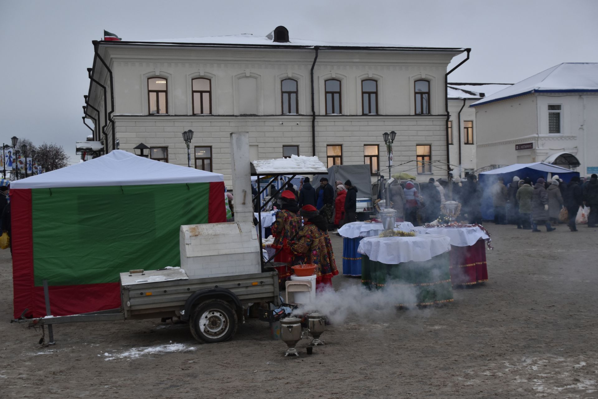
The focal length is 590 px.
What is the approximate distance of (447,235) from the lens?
9828 millimetres

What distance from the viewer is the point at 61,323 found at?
22.2 feet

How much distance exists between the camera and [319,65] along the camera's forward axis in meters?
28.5

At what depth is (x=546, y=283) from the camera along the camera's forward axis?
10086mm

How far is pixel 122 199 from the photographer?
8.90 meters

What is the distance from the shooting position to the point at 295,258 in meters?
7.91

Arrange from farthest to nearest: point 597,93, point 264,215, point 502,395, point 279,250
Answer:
point 597,93
point 264,215
point 279,250
point 502,395

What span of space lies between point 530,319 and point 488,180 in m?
15.5

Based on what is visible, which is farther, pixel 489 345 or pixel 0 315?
pixel 0 315

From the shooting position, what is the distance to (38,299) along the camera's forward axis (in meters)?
8.50

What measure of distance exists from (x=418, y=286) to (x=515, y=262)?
5.00m

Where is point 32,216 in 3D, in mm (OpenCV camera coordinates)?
(-3858, 242, 8523)

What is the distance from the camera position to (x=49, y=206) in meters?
8.60

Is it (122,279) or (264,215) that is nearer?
(122,279)

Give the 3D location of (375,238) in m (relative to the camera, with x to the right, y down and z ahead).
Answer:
(1.15, 0.59, 8.84)

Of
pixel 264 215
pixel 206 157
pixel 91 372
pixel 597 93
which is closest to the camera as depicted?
pixel 91 372

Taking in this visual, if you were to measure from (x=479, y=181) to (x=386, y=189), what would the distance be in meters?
5.49

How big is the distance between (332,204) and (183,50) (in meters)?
11.7

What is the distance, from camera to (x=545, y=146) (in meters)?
32.8

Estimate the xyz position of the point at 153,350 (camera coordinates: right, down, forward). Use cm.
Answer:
(-169, 174, 680)

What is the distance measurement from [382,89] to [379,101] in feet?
1.95

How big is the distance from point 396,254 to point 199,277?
9.71ft

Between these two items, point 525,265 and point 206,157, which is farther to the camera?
point 206,157
